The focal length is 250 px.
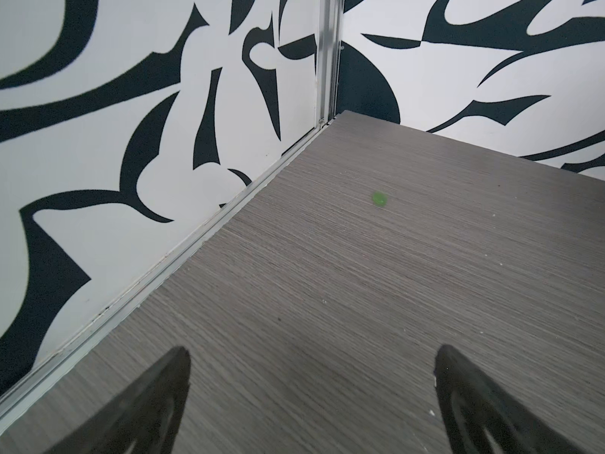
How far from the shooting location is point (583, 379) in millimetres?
191

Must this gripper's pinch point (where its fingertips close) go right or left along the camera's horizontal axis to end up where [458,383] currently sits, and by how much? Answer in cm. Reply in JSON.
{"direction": "right", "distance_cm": 4.6}

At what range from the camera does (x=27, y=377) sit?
0.244m

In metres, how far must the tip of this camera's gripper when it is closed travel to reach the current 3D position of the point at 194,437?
0.135

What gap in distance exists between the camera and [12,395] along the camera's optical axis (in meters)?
0.228

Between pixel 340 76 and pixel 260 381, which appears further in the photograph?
pixel 340 76

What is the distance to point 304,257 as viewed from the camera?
0.886ft

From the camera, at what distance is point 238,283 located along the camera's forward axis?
9.87 inches

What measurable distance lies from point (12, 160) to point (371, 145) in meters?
0.405

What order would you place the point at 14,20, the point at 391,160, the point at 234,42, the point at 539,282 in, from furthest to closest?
the point at 391,160 > the point at 234,42 > the point at 539,282 > the point at 14,20

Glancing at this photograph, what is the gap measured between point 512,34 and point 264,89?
36.2 cm

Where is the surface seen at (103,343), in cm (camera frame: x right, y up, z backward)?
(-16.2, -8.8, -21.5)

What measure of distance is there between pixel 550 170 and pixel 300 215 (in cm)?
38.2

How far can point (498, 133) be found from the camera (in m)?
0.414

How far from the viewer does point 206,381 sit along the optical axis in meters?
0.196

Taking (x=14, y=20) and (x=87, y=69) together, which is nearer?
(x=14, y=20)

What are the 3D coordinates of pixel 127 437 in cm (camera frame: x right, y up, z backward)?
(-4.5, -5.0, -6.8)

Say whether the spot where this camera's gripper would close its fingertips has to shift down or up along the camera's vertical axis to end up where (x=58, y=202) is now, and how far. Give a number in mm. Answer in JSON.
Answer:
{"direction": "up", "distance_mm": 67}

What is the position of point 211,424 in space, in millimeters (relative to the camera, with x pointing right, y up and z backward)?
(-61, -125, -179)

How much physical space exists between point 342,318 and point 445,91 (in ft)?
1.346

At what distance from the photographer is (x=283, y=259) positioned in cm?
26.9

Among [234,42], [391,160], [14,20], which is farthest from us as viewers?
[391,160]

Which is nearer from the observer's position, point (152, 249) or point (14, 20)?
point (14, 20)

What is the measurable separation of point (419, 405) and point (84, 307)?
0.322 meters

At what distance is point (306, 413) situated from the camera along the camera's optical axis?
0.182 metres

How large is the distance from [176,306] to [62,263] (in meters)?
0.110

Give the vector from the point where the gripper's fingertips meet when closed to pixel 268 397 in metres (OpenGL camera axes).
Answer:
(-0.027, -0.068, -0.093)
